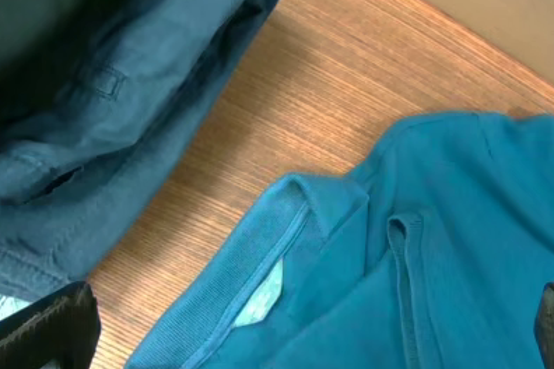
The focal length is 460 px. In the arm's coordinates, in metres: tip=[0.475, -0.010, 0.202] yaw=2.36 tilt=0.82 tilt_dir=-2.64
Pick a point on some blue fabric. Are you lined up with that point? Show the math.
Blue fabric: at (17, 225)
Spot straight below the gripper: (221, 298)
Error right in the image ~ -0.100 m
Error up in the image ~ 0.031 m
Image right, in the arm's axes = (cos(yaw), sin(yaw)) = (cos(2.36), sin(2.36)) = (-0.710, 0.704)
Image up, in the arm's axes = (-sin(yaw), cos(yaw)) = (-0.704, -0.710)
Move = error right * image right + error up * image up = -0.100 * (-0.710, 0.704) + 0.031 * (-0.704, -0.710) = (0.049, -0.092) m
Target = tip + move = (0.475, -0.010) + (0.049, -0.092) = (0.524, -0.102) m
Length of the move = sqrt(0.049**2 + (-0.092)**2) = 0.104 m
Lined up (within 0.02 m)? 0.104 >= 0.02, so no
